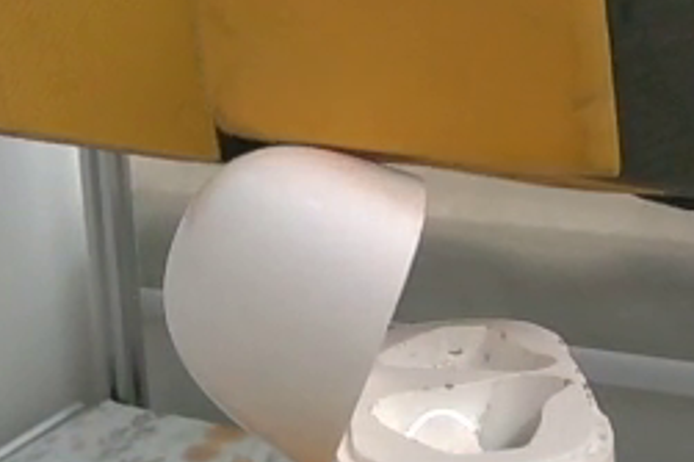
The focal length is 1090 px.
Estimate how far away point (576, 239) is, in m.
0.872
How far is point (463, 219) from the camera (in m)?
0.905
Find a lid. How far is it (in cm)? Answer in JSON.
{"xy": [294, 247], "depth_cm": 8.2}
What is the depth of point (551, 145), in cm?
10.1
